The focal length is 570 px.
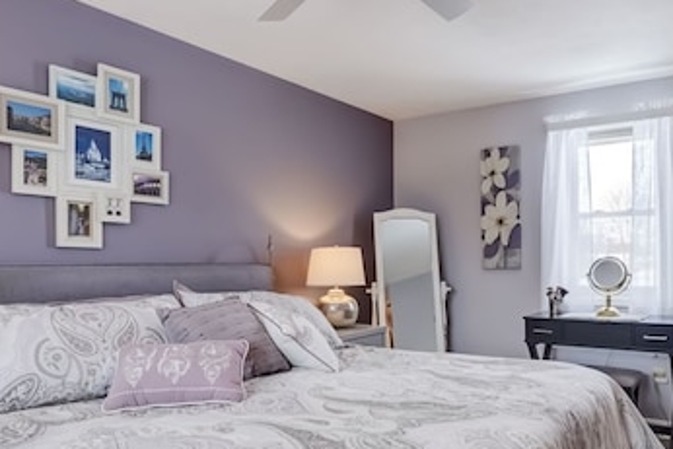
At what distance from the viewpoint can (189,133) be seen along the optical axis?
11.1 feet

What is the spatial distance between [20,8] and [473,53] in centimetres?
230

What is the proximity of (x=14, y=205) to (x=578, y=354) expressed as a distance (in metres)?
3.65

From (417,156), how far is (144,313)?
317cm

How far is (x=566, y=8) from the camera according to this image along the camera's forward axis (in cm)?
286

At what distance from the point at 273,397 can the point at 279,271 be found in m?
2.00

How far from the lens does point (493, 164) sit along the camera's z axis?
4.47m

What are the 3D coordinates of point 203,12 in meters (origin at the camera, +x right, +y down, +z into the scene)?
(-0.64, -1.02, 3.03)

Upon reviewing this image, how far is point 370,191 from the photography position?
15.7 ft

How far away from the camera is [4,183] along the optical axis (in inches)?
103

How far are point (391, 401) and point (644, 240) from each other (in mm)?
2776

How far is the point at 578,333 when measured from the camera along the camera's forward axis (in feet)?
11.8

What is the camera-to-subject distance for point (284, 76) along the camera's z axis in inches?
157

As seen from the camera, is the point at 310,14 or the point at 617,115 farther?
the point at 617,115

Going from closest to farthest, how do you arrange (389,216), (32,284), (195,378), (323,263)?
1. (195,378)
2. (32,284)
3. (323,263)
4. (389,216)

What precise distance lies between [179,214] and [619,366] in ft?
10.3

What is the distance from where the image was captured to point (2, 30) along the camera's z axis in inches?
105

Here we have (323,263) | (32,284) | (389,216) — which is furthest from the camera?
(389,216)

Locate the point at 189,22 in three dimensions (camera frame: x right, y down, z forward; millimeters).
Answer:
(-736, -1016, 3152)

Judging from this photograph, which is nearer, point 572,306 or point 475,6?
point 475,6

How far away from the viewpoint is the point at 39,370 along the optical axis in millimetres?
1849

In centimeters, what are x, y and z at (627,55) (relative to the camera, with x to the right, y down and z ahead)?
(178, -102, 347)
